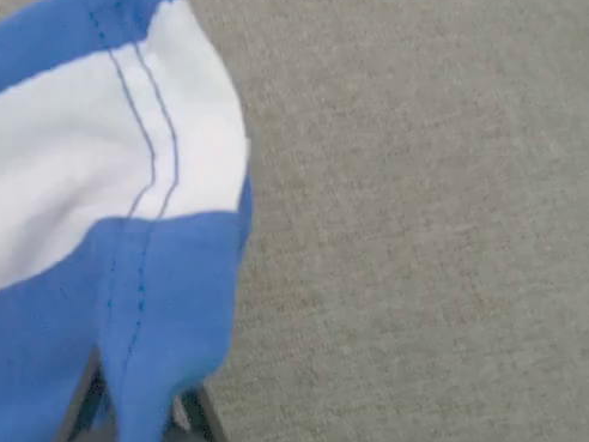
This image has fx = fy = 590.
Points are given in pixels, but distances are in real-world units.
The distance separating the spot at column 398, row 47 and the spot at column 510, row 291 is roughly 88 mm.
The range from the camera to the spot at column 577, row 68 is 234 mm.
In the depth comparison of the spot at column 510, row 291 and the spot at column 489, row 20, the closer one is the spot at column 510, row 291.
